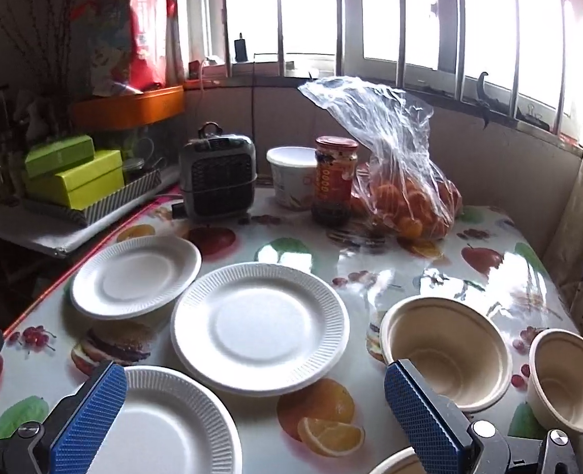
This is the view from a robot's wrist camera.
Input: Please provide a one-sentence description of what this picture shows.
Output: The picture shows a table with a fruit-patterned covering near barred windows, holding white plates, beige bowls and several items towards the back, with two dark gripper fingers in the foreground.
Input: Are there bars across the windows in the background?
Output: Yes, there are.
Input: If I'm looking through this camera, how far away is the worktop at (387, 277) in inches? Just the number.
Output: 15.4
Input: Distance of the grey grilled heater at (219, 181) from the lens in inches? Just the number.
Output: 18.1
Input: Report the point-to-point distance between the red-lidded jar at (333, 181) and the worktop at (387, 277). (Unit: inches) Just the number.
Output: 6.5
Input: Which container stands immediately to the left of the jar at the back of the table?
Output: A white tub stands immediately to the left of the jar.
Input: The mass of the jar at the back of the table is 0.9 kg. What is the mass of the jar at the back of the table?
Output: 0.9 kg
